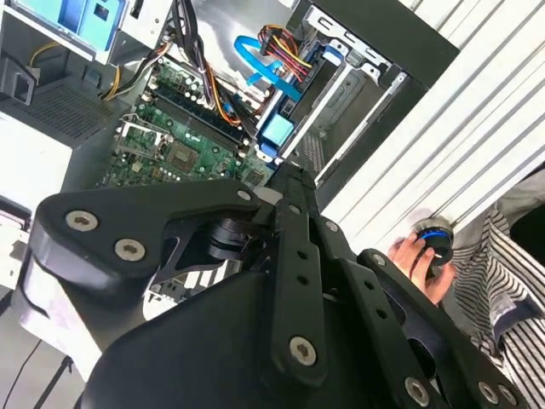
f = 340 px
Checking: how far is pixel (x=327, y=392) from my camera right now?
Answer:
Around 6.8 cm.
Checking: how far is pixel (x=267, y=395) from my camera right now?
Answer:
Around 6.3 cm.
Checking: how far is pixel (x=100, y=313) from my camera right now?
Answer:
Around 6.8 cm.
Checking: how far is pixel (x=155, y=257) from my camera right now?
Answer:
Around 7.5 cm.
